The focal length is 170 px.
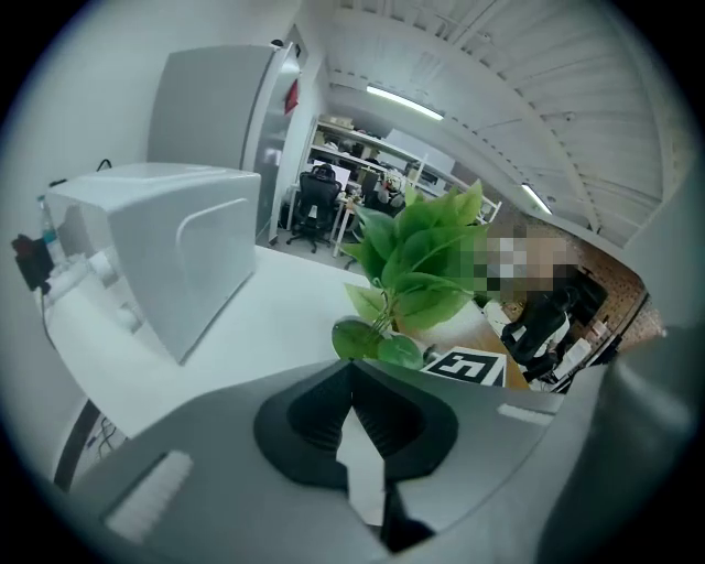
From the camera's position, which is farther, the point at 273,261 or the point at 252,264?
the point at 273,261

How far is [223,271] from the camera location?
0.861 ft

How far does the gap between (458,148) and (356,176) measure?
7.927 ft

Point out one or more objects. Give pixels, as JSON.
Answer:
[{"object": "plant", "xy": [425, 255]}]

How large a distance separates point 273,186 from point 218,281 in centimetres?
86.9

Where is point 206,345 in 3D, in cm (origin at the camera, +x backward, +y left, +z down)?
(-22.6, 25.8, 11.5)

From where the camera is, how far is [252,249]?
0.366 metres

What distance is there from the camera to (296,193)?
2.267 meters

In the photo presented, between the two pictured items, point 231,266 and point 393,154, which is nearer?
point 231,266

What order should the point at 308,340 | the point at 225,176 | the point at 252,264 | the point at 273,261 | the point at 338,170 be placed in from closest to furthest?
the point at 225,176 → the point at 308,340 → the point at 252,264 → the point at 273,261 → the point at 338,170

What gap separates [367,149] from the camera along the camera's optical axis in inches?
101.59

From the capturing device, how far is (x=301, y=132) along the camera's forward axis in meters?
1.799

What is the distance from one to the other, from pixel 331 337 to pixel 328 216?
6.424 feet

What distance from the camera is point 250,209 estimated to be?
29.0 cm

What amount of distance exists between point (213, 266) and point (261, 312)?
14.5 centimetres

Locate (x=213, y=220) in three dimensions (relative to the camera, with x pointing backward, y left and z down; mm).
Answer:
(-192, 204, -87)

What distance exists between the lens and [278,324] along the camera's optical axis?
0.326m

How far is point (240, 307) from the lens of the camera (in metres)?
0.318
